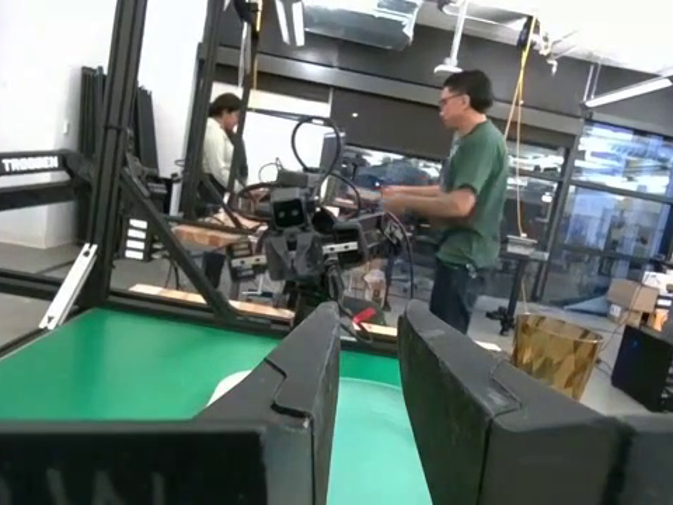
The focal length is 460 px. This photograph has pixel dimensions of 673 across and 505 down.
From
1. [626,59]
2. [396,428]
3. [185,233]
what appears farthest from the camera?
[626,59]

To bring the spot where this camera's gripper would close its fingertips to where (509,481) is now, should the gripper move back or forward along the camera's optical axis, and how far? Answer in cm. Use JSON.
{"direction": "back", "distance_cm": 5.4}

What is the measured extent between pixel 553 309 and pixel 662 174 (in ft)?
6.367

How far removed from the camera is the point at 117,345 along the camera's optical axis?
619 millimetres

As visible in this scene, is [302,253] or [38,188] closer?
[302,253]

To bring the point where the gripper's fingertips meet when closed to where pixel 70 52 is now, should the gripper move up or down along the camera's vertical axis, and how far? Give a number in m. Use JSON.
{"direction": "up", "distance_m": 1.756}

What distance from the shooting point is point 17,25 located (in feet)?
12.415

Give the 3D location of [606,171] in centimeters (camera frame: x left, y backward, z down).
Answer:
(-301.6, -502.6, -90.1)

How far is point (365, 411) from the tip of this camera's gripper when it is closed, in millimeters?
445

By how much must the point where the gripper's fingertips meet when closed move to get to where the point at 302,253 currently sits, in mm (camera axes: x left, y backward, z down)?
(53, -458, -17)

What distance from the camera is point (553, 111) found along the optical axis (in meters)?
4.911

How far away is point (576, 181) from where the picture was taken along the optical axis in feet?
16.495

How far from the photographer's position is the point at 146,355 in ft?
1.985

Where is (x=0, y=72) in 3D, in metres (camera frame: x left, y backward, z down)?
(2.843, -3.802, -1.526)

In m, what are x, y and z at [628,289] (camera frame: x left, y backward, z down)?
(-3.269, -5.030, 0.415)

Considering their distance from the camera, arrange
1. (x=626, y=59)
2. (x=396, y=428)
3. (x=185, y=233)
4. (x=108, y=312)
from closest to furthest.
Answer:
(x=396, y=428), (x=108, y=312), (x=185, y=233), (x=626, y=59)

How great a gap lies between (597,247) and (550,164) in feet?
3.603

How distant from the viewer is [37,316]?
26.69 inches

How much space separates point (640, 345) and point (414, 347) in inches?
152.25

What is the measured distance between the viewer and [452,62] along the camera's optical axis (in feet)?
15.458

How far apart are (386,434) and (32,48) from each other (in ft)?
15.333

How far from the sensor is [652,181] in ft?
16.523

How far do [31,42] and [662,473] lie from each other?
4.944 metres

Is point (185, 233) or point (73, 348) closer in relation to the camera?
point (73, 348)

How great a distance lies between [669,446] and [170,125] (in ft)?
15.380

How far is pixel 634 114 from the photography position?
4941mm
